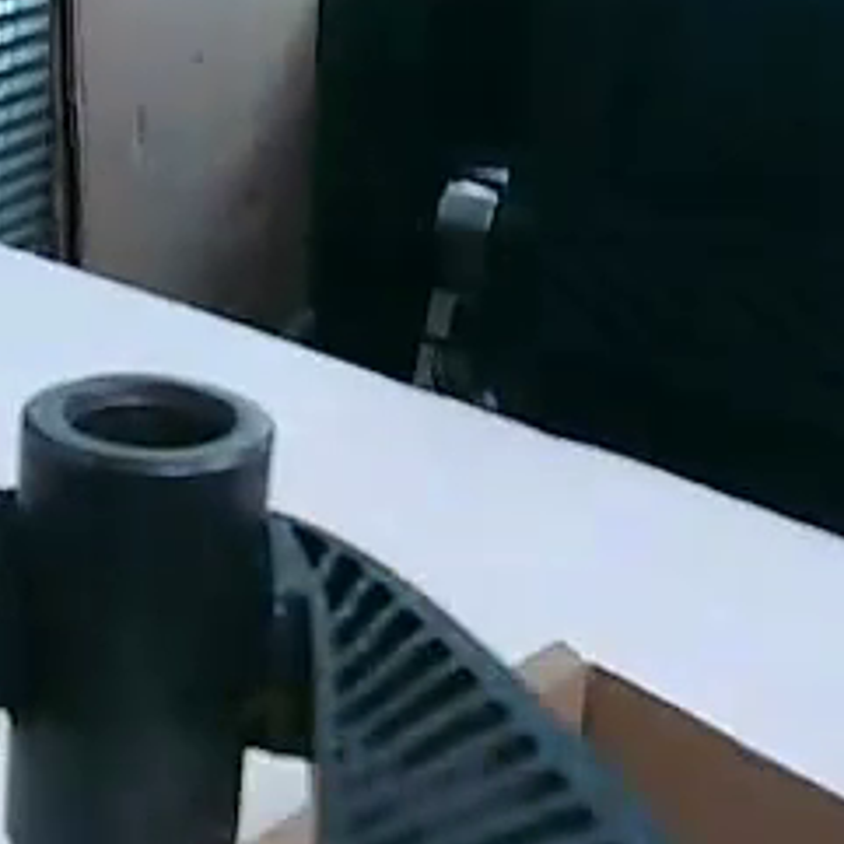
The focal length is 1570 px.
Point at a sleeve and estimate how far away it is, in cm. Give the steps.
Position in the image: (141, 502)
Opposite edges: (18, 628), (266, 646)
Apparent span = √((266 − 18)² + (646 − 628)²) = 249 px
True span ≈ 1.9 cm
Distance from the camera = focal length × true span ÷ apparent span = 1570 × 1.9 ÷ 249 = 12.0 cm
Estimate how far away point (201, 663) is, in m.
0.120
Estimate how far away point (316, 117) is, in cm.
136.9
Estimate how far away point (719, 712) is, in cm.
30.6
